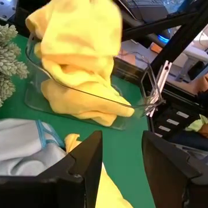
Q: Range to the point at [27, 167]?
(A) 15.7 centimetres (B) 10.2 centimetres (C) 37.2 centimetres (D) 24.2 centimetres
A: (D) 24.2 centimetres
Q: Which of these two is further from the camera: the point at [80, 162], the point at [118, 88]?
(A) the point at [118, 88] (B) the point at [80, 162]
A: (A) the point at [118, 88]
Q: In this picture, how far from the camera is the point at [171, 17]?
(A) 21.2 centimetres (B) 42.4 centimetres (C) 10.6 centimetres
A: (B) 42.4 centimetres
